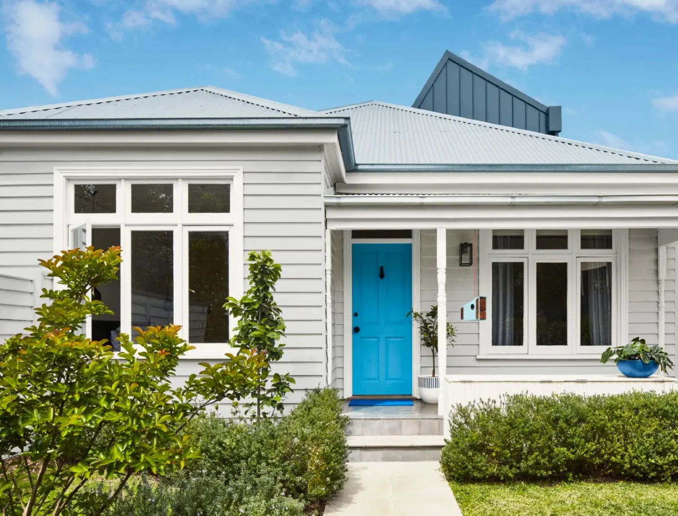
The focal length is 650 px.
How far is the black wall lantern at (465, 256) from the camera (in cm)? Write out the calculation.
Endpoints: (465, 242), (465, 266)
Real size ~ 31.2 cm
Size in the image = 266 - 242 = 24 px
Depth = focal length * real size / size in the image = 650 * 31.2 / 24 = 845.0 cm
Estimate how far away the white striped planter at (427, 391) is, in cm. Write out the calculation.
Endpoints: (428, 375), (428, 403)
Real size ~ 34.9 cm
Size in the image = 403 - 375 = 28 px
Depth = focal length * real size / size in the image = 650 * 34.9 / 28 = 810.2 cm
